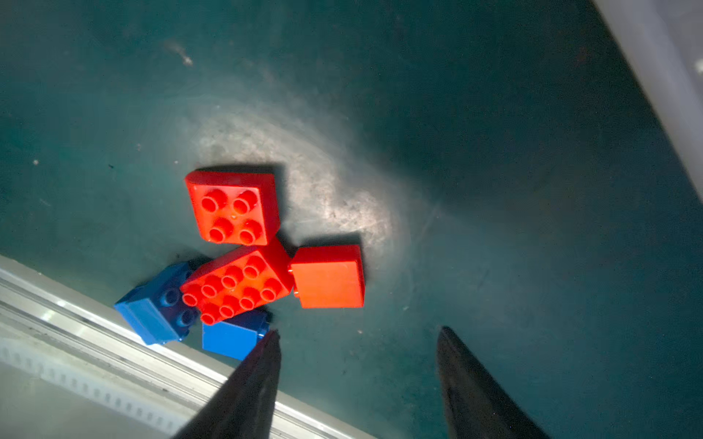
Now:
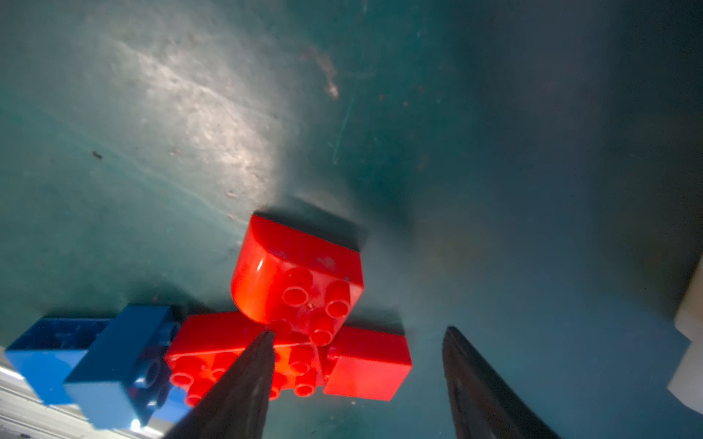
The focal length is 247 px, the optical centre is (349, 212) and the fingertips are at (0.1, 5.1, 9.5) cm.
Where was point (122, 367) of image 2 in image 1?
[151, 291]
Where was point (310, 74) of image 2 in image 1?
[171, 58]
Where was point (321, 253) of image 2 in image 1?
[232, 177]
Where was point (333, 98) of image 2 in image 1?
[190, 65]
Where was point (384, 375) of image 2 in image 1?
[340, 278]
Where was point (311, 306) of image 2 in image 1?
[236, 218]
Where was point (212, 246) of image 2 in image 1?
[184, 206]
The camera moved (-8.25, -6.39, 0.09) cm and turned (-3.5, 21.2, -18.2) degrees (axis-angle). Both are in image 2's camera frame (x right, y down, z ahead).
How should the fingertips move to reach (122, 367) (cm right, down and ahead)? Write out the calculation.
Match in image 1: (151, 291)
Lens distortion: small
Without the rotation = (151, 291) rotated by (3.5, -21.2, 18.2) degrees = (-97, 193)
Shift in x = -97 - 122 = -219 px
Pixels from centre = -97 - 349 = -446 px
Depth = (focal length * move right - pixels from centre * move ahead) / shift = (247 * (-8.25) - (-446) * 0.09) / (-219) = (-2037.75 - (-40.14)) / (-219) = -1997.61 / (-219) = 9.1 cm
Right of the camera ~ -8.5 cm
Down from the camera ~ 5.4 cm
From the fingertips = (right, down, depth) - fingertips = (-8.5, 5.4, 9.1) - (0.1, 5.1, 9.5) = (-8.6, 0.3, -0.4) cm
Would the fingertips close on that exact spot? no
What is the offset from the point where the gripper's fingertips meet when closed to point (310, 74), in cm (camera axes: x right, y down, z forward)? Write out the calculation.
Match in image 1: (171, 58)
Lens distortion: small
Without the rotation = (171, 58) rotated by (3.5, -21.2, 18.2) degrees = (58, -128)
Shift in x = 58 - 310 = -252 px
Pixels from centre = 58 - 349 = -291 px
Depth = (focal length * move right - pixels from centre * move ahead) / shift = (247 * (-8.25) - (-291) * 0.09) / (-252) = (-2037.75 - (-26.19)) / (-252) = -2011.56 / (-252) = 8.0 cm
Right of the camera ~ -1.3 cm
Down from the camera ~ -4.2 cm
From the fingertips = (right, down, depth) - fingertips = (-1.3, -4.2, 8.0) - (0.1, 5.1, 9.5) = (-1.4, -9.3, -1.5) cm
Would the fingertips close on that exact spot? no
